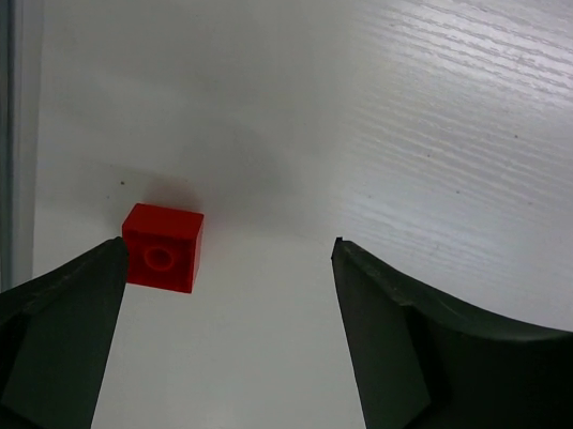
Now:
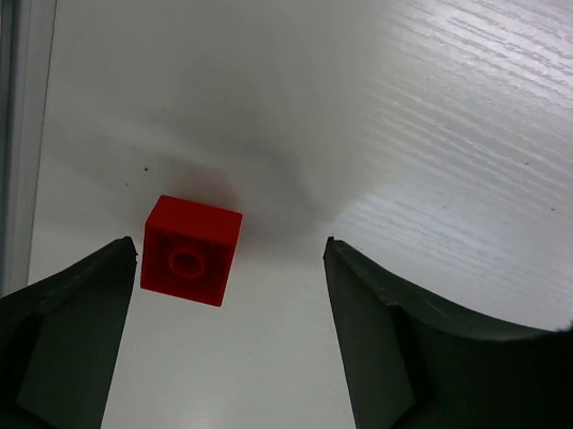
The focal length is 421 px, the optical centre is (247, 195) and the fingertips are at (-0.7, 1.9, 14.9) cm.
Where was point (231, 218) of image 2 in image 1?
[196, 219]
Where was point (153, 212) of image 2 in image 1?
[129, 217]
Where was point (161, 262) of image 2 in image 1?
[139, 258]
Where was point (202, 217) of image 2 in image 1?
[171, 219]
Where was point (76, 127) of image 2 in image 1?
[63, 152]
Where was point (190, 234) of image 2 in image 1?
[159, 233]
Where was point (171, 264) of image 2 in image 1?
[147, 260]
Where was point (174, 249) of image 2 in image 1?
[147, 247]
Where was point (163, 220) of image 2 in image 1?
[137, 224]
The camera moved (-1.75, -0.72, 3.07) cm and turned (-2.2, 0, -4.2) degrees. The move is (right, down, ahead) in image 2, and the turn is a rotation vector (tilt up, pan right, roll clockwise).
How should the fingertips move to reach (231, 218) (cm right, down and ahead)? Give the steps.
In image 1: (196, 219)
Lens distortion: small
Without the rotation = (196, 219) rotated by (2.2, 0, 4.2) degrees = (195, 199)
Parallax in x = 195 - 231 = -36 px
Pixels from centre = 195 - 247 = -52 px
Depth = (focal length * move right - pixels from centre * move ahead) / parallax = (421 * (-1.75) - (-52) * 3.07) / (-36) = (-736.75 - (-159.64)) / (-36) = -577.11 / (-36) = 16.0 cm
Right of the camera = (x - centre x) * depth / focal length = (231 - 247) * 16.0 / 421 = -0.6 cm
Down from the camera = (y - centre y) * depth / focal length = (218 - 195) * 16.0 / 421 = 0.9 cm
Offset = (right, down, depth) - fingertips = (-0.6, 0.9, 16.0) - (-0.7, 1.9, 14.9) = (0.1, -1.0, 1.1) cm
Would closing now pinch that exact spot? maybe
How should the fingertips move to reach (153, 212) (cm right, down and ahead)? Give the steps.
In image 1: (129, 217)
Lens distortion: small
Without the rotation = (129, 217) rotated by (2.2, 0, 4.2) degrees = (128, 192)
Parallax in x = 128 - 153 = -25 px
Pixels from centre = 128 - 247 = -119 px
Depth = (focal length * move right - pixels from centre * move ahead) / parallax = (421 * (-1.75) - (-119) * 3.07) / (-25) = (-736.75 - (-365.33)) / (-25) = -371.42 / (-25) = 14.9 cm
Right of the camera = (x - centre x) * depth / focal length = (153 - 247) * 14.9 / 421 = -3.3 cm
Down from the camera = (y - centre y) * depth / focal length = (212 - 195) * 14.9 / 421 = 0.6 cm
Offset = (right, down, depth) - fingertips = (-3.3, 0.6, 14.9) - (-0.7, 1.9, 14.9) = (-2.6, -1.3, 0.0) cm
Would closing now pinch that exact spot? maybe
